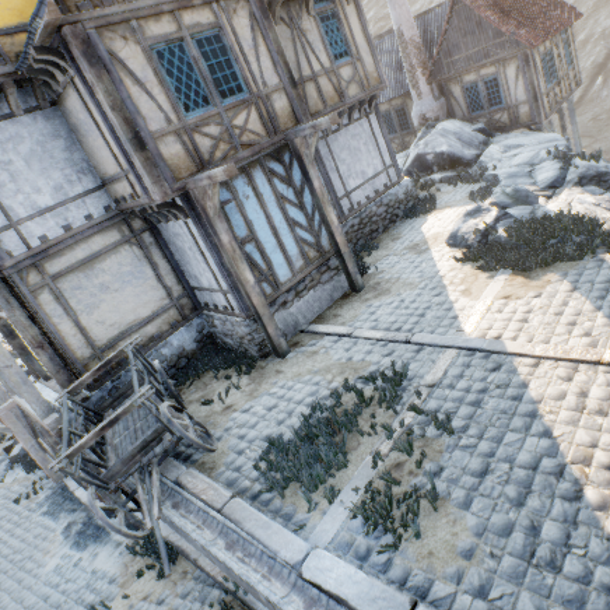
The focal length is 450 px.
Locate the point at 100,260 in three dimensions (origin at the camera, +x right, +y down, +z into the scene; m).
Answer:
(-4.34, -1.00, 9.73)

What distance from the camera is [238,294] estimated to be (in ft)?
31.0

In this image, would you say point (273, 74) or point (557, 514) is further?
point (273, 74)

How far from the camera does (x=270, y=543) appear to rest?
5.63 m

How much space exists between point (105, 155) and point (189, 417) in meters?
5.23

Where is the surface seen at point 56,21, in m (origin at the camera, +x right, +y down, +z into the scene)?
(-3.65, -4.21, 6.46)

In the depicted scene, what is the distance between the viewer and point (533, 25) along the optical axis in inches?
673

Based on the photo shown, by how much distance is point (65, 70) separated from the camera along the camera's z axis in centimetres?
766

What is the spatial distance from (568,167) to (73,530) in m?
16.7

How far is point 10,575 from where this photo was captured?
12577 mm

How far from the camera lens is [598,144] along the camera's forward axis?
33192 millimetres

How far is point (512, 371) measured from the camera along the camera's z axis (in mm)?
6505

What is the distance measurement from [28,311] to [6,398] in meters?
13.4

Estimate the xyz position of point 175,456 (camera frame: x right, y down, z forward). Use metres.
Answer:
(-2.25, 2.62, 8.30)

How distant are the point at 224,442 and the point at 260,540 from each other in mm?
2503

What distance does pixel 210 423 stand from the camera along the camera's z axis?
875 centimetres

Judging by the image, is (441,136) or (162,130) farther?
(441,136)

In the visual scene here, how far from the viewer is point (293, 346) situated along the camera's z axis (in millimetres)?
9996

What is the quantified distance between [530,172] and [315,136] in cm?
735

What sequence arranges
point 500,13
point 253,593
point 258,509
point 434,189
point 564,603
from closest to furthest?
point 564,603
point 253,593
point 258,509
point 434,189
point 500,13

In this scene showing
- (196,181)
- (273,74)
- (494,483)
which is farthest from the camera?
(273,74)

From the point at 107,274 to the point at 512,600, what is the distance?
898 centimetres

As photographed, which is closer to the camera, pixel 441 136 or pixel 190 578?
pixel 190 578
